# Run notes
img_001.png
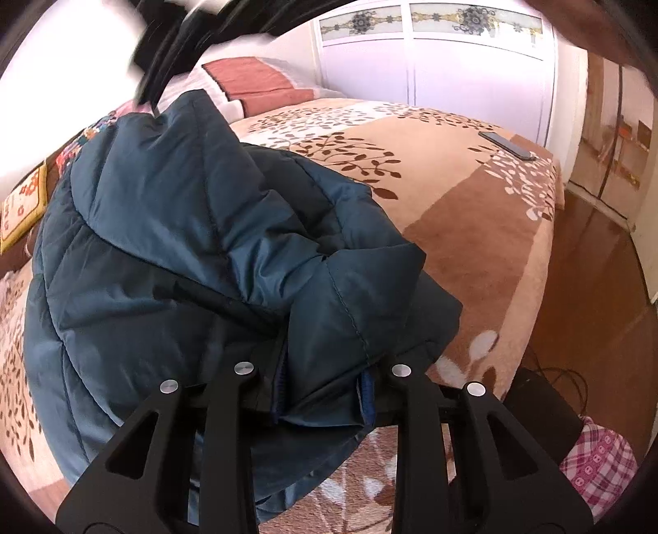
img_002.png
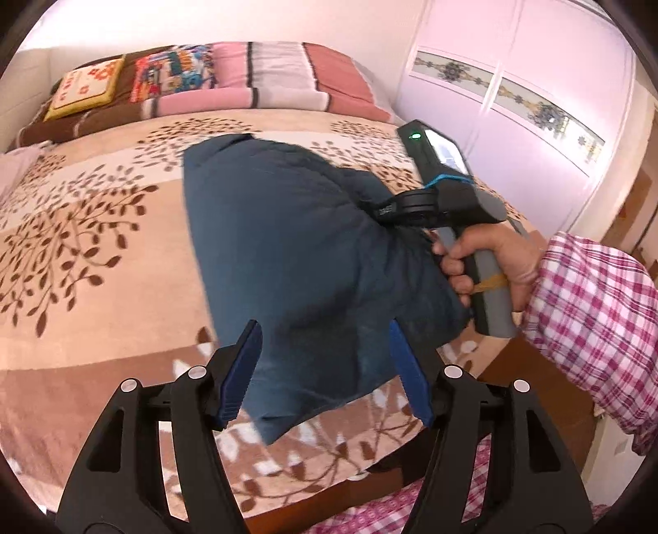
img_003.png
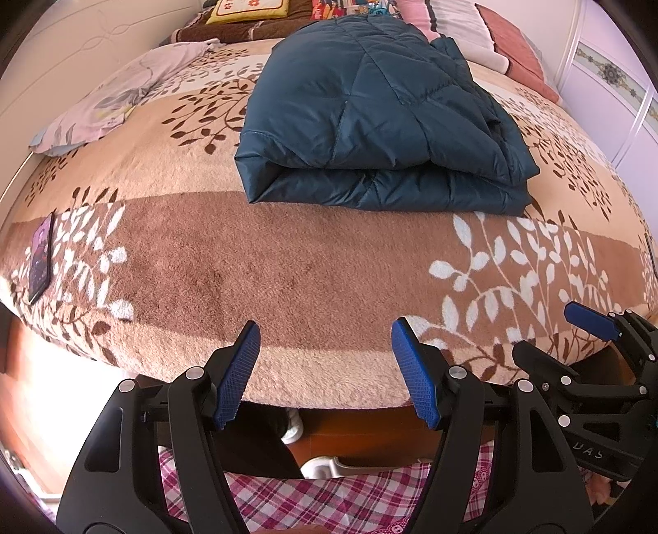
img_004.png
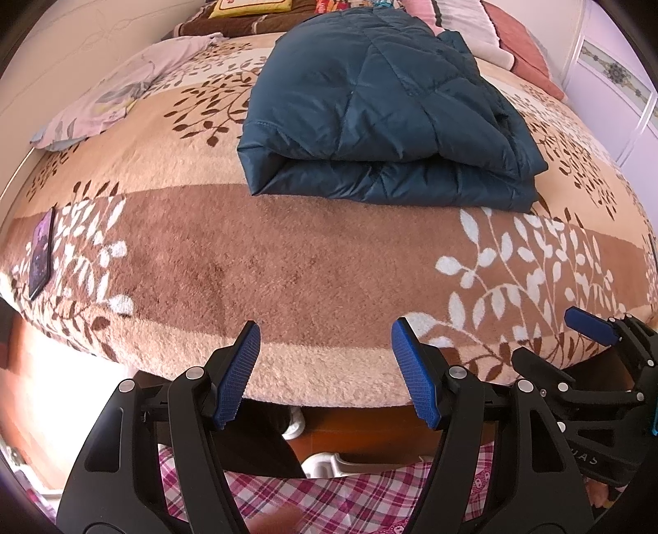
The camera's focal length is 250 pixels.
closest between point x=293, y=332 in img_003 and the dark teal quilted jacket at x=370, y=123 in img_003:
The dark teal quilted jacket at x=370, y=123 in img_003.
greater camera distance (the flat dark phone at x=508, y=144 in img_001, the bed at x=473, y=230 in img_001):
The flat dark phone.
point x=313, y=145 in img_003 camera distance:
5.7 in.
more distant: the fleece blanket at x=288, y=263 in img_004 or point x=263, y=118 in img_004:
The fleece blanket at x=288, y=263 in img_004.
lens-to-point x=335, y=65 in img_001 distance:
58.5 in.
